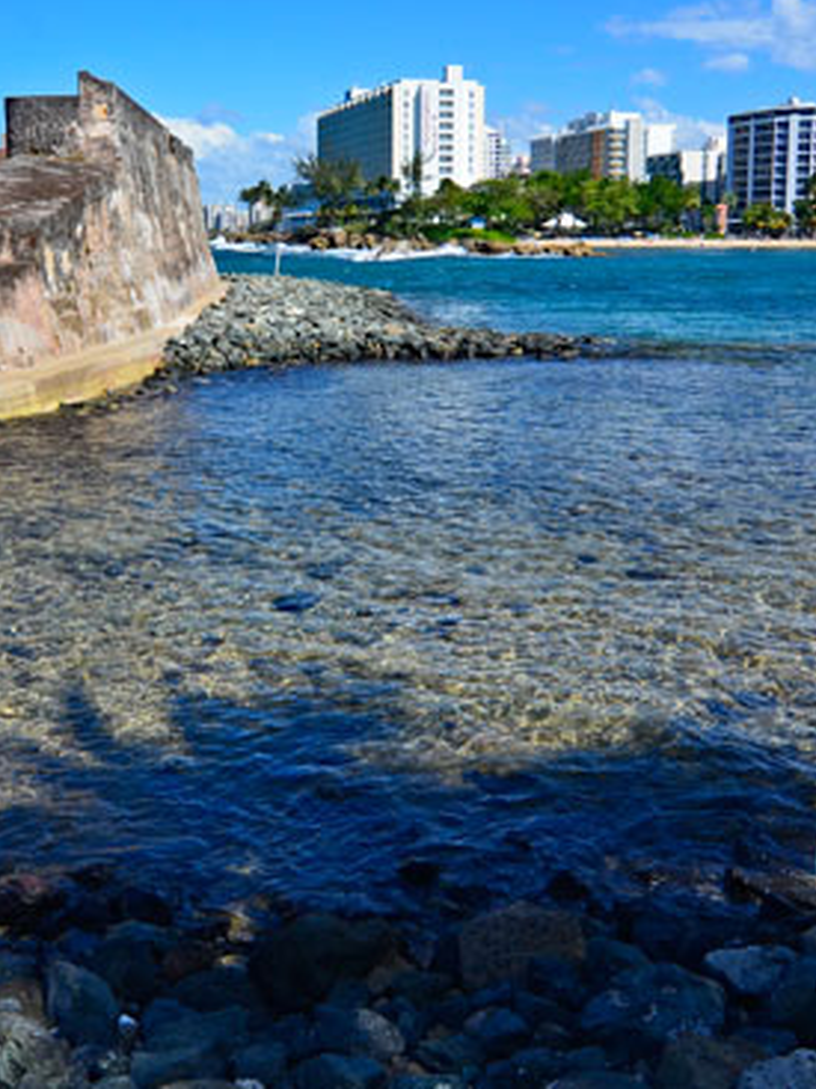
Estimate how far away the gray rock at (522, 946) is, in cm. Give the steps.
Edge pixels: (457, 960), (583, 924)
Actual size: about 39.5 cm
Size in the image = sqrt((583 - 457)^2 + (960 - 924)^2) = 131 px
Focal length: about 1230 px
Depth = focal length * actual size / size in the image = 1230 * 39.5 / 131 = 370.9 cm
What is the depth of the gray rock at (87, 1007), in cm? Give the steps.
Edge pixels: (82, 966), (82, 1045)
Actual size: about 21.8 cm
Size in the image = 1045 - 966 = 79 px
Depth = focal length * actual size / size in the image = 1230 * 21.8 / 79 = 339.4 cm
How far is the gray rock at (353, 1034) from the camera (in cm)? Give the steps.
Edge pixels: (314, 1025), (405, 1042)
Actual size: about 24.5 cm
Size in the image = sqrt((405 - 314)^2 + (1042 - 1025)^2) = 93 px
Depth = focal length * actual size / size in the image = 1230 * 24.5 / 93 = 324.0 cm
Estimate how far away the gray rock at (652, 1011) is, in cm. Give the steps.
Edge pixels: (582, 1007), (726, 1007)
Actual size: about 38.7 cm
Size in the image = 726 - 582 = 144 px
Depth = focal length * actual size / size in the image = 1230 * 38.7 / 144 = 330.6 cm
